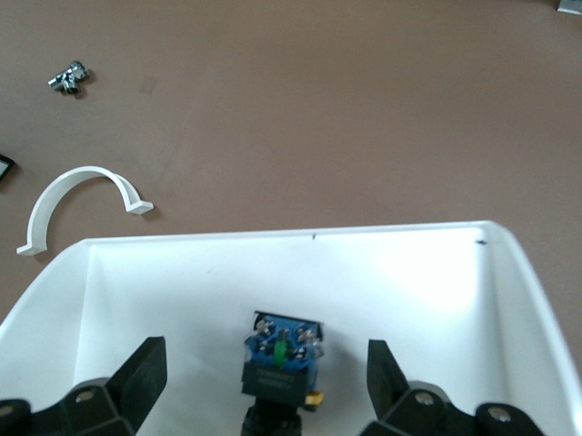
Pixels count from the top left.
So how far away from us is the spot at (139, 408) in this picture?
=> About 125 millimetres from the camera.
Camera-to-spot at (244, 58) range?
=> That's 496 millimetres.
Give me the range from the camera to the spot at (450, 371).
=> The spot at (450, 371) sits about 187 millimetres away.
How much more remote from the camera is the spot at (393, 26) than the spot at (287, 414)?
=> 290 millimetres, approximately.
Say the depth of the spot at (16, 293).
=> Estimated at 488 millimetres.
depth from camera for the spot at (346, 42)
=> The spot at (346, 42) sits about 468 millimetres away.
